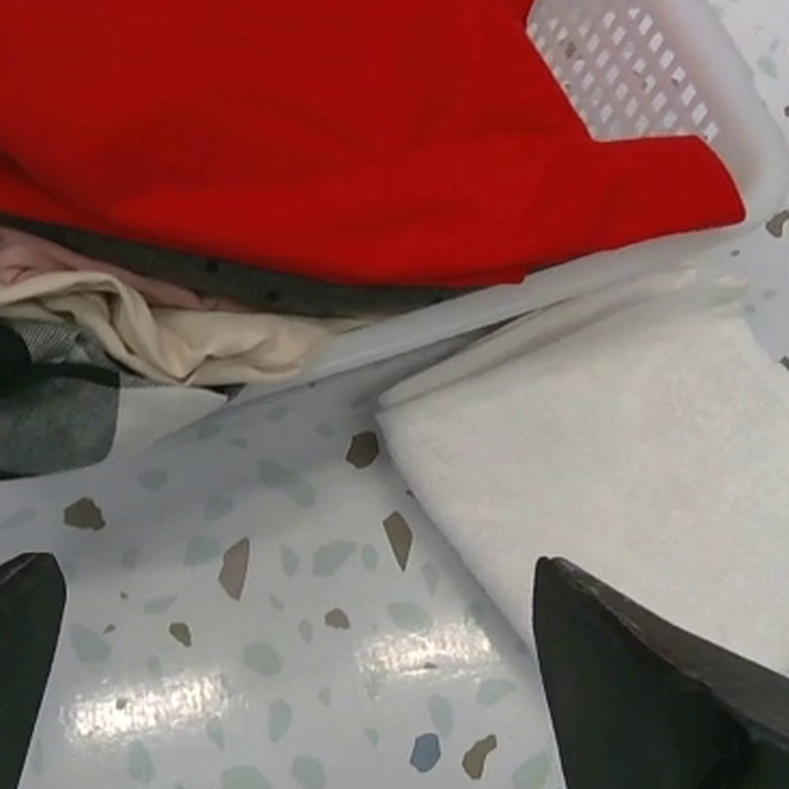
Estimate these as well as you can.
(1) How far left or right should I steer the arm to line up with the basket near (x=671, y=44) in inches? Digits only. Use signs: + is left.
Solution: -6.0
(2) distance gripper fingertips→the white cloth near (x=650, y=471) in inches? Digits only.
Solution: 9.9
